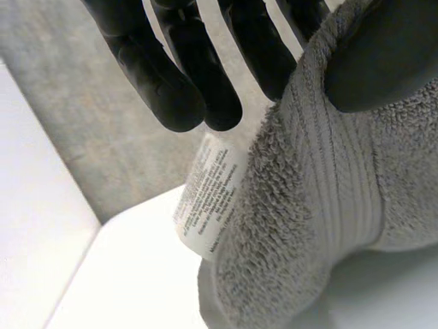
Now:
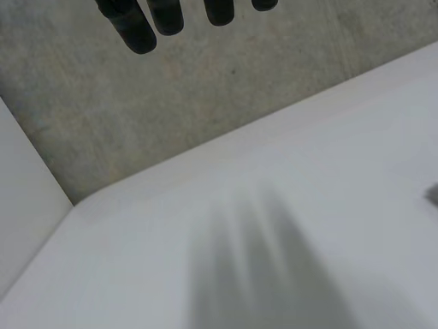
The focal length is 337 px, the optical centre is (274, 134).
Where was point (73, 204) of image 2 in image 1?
[102, 223]
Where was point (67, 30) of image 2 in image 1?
[102, 74]
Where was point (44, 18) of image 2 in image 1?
[84, 64]
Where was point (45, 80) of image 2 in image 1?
[82, 115]
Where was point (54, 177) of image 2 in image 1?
[85, 199]
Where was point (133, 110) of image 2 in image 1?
[156, 141]
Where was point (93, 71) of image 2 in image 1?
[123, 108]
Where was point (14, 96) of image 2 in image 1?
[54, 129]
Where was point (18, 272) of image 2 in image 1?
[67, 282]
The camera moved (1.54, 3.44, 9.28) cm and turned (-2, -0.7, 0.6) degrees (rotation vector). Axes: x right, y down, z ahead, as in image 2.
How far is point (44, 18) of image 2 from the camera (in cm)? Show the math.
Same point in image 1: (84, 64)
Lens distortion: small
Without the rotation = (84, 64) rotated by (2, 0.7, -0.6) degrees = (87, 54)
Disparity in x = 87 - 44 = 43 px
Pixels from centre = 87 - 274 = -187 px
Depth = (focal length * move right - pixels from centre * move ahead) / disparity = (337 * 1.54 - (-187) * 9.28) / 43 = (518.98 - (-1735.36)) / 43 = 2254.34 / 43 = 52.4 cm
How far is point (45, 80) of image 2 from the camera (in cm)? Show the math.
Same point in image 1: (82, 115)
Lens distortion: small
Without the rotation = (82, 115) rotated by (2, 0.7, -0.6) degrees = (87, 105)
Disparity in x = 87 - 45 = 42 px
Pixels from centre = 87 - 274 = -187 px
Depth = (focal length * move right - pixels from centre * move ahead) / disparity = (337 * 1.54 - (-187) * 9.28) / 42 = (518.98 - (-1735.36)) / 42 = 2254.34 / 42 = 53.7 cm
